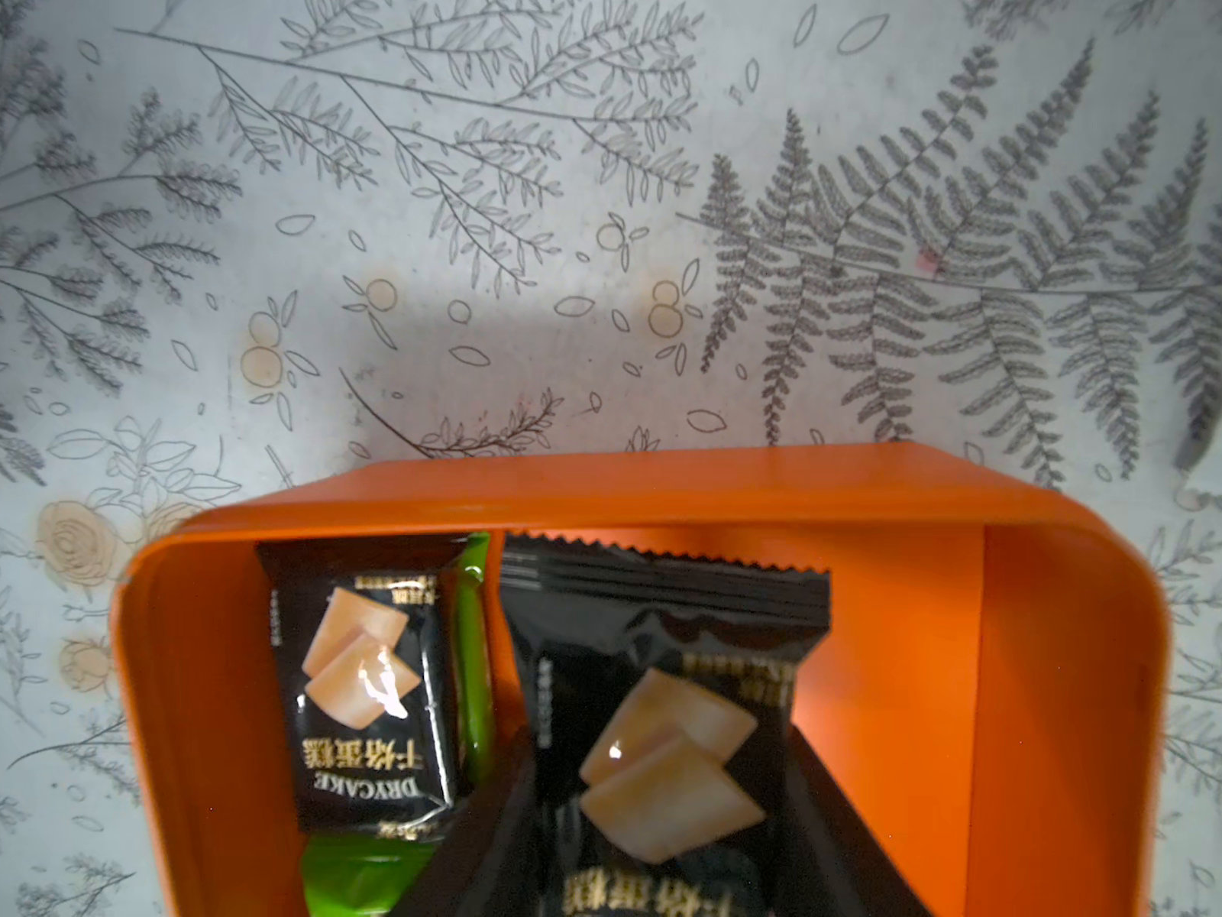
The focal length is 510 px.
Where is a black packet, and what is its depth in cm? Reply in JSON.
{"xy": [376, 778], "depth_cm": 12.6}
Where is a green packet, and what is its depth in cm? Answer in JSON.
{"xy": [360, 870], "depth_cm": 13.1}
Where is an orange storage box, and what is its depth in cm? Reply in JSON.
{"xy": [981, 685], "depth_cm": 13.7}
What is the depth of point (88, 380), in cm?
15.3
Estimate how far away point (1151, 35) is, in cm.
11.5
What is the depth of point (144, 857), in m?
0.180
